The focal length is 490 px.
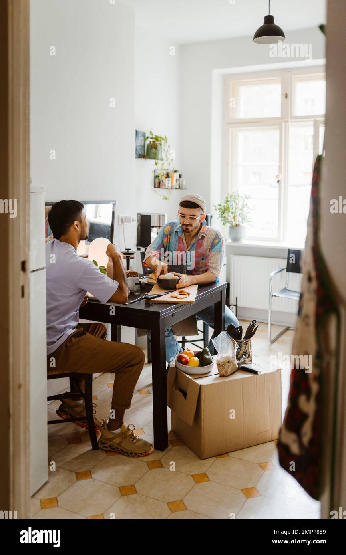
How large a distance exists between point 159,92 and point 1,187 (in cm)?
386

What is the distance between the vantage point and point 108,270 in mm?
2947

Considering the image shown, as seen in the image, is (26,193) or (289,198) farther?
(289,198)

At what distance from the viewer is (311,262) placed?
1102mm

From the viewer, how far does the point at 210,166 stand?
5.38 meters

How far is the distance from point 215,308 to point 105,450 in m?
1.26

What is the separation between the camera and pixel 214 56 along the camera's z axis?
5.20 metres

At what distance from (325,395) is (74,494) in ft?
5.41

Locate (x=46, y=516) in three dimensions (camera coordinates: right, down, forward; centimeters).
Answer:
(-56, 105, 216)

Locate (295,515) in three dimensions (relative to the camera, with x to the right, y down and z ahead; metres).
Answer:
(0.54, 1.05, 2.16)

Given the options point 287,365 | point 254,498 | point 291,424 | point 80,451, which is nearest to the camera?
point 291,424

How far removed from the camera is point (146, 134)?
186 inches

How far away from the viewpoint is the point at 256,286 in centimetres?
533

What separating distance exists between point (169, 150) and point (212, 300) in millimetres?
2506

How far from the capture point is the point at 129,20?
404 cm

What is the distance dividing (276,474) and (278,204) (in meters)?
3.48

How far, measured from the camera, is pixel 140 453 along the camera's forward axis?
2.67 metres

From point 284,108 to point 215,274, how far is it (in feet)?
8.83

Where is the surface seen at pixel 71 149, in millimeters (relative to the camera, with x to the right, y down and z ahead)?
(-712, -903, 3447)

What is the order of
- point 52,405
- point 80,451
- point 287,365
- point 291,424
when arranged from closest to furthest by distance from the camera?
1. point 291,424
2. point 80,451
3. point 52,405
4. point 287,365

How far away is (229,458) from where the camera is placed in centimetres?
265

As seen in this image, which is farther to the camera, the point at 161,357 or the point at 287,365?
the point at 287,365

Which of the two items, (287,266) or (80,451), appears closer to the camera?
(80,451)
